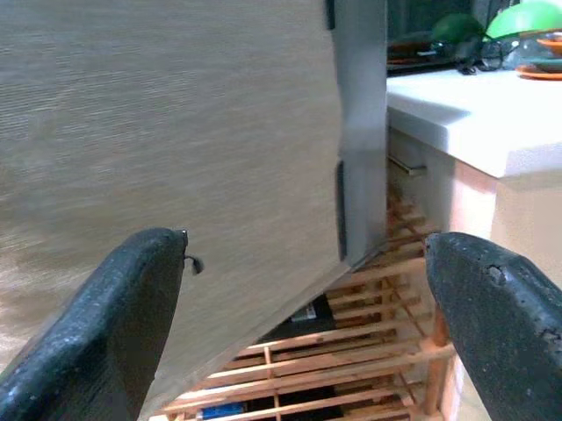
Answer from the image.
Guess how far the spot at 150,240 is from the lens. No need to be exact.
8cm.
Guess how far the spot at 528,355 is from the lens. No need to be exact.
6cm.
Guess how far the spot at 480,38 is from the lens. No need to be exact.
89cm.
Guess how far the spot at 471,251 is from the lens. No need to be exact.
8cm.
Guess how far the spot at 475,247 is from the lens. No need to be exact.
8cm.
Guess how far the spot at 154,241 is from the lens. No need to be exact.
8cm.
